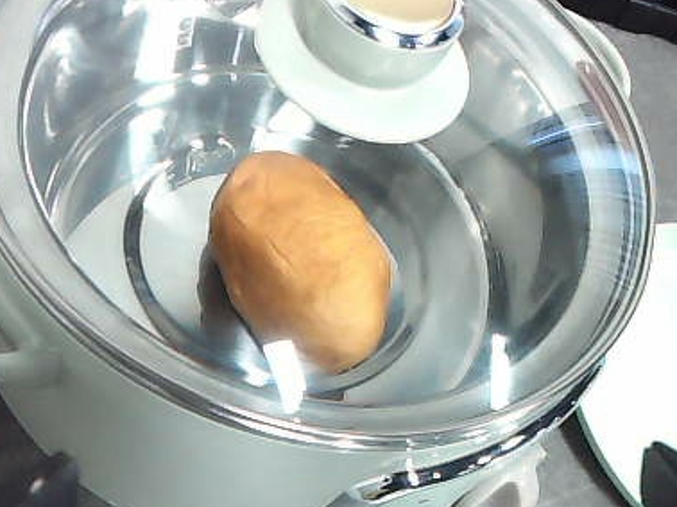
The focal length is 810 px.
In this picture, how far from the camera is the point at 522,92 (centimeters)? 34.9cm
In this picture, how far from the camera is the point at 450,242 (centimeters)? 39.5cm
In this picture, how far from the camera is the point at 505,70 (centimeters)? 34.9cm
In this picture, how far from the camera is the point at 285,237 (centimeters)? 29.7cm
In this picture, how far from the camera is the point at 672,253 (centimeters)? 47.6cm
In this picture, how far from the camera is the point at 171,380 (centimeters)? 21.7cm
